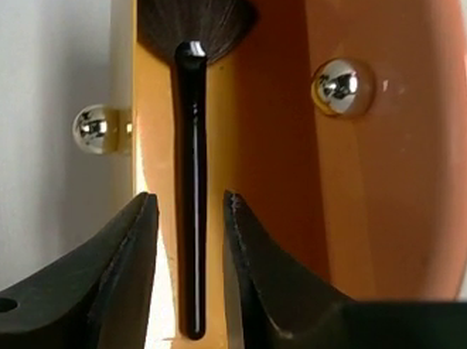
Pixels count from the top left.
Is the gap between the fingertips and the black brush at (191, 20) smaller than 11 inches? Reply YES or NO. YES
